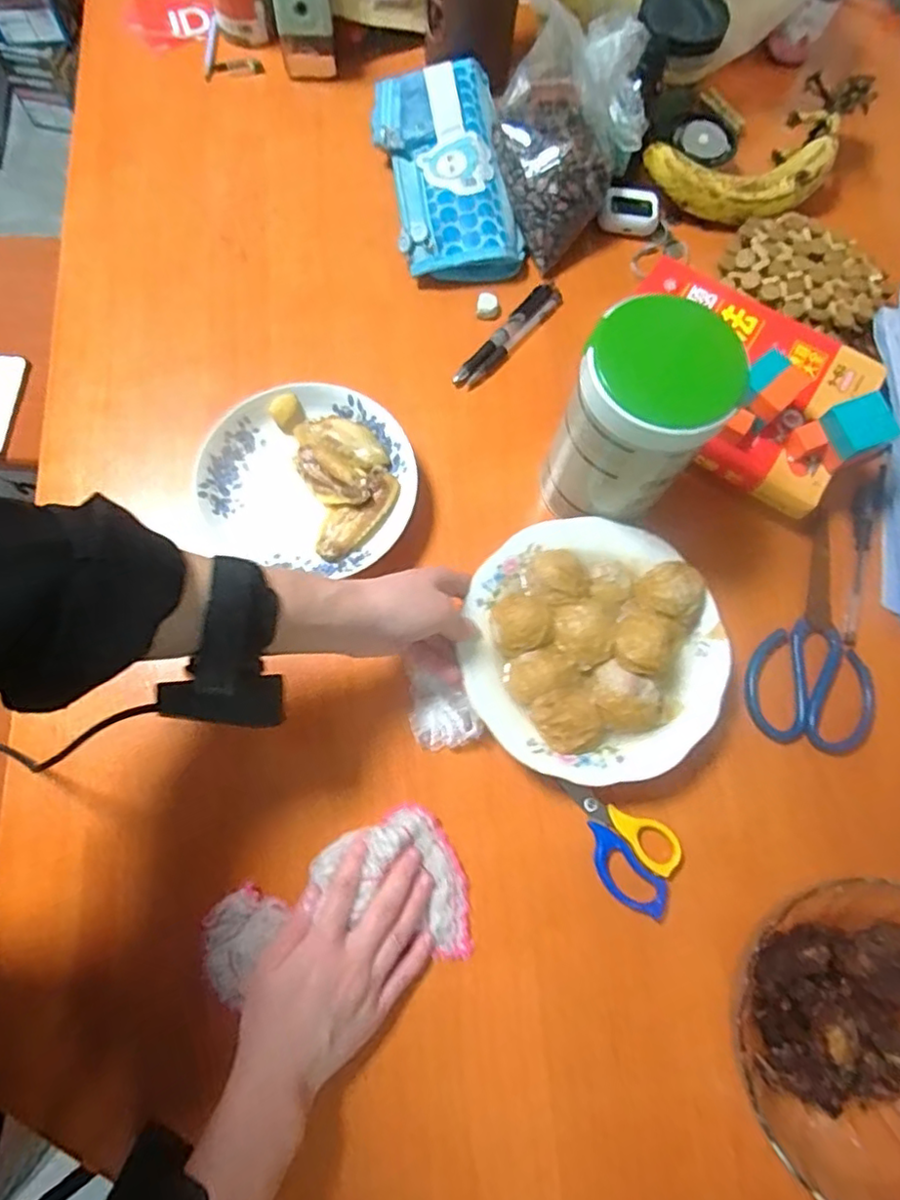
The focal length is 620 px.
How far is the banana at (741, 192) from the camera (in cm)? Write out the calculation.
Endpoints: (644, 168), (836, 158)
Physical size ≈ 18.6 cm
Apparent size = √((836 − 644)² + (168 − 158)²) = 192 px
Distance from the camera = focal length × physical size / apparent size = 620 × 18.6 / 192 = 60.1 cm
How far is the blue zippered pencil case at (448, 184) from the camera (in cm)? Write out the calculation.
Endpoints: (423, 68), (472, 283)
Physical size ≈ 21.1 cm
Apparent size = √((472 − 423)² + (283 − 68)²) = 221 px
Distance from the camera = focal length × physical size / apparent size = 620 × 21.1 / 221 = 59.2 cm
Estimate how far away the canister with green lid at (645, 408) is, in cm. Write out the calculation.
Endpoints: (689, 299), (614, 520)
Physical size ≈ 17.1 cm
Apparent size = √((689 − 614)² + (520 − 299)²) = 233 px
Distance from the camera = focal length × physical size / apparent size = 620 × 17.1 / 233 = 45.5 cm
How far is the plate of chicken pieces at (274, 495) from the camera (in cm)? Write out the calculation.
Endpoints: (193, 480), (419, 480)
Physical size ≈ 18.5 cm
Apparent size = 419 − 193 = 226 px
Distance from the camera = focal length × physical size / apparent size = 620 × 18.5 / 226 = 50.8 cm
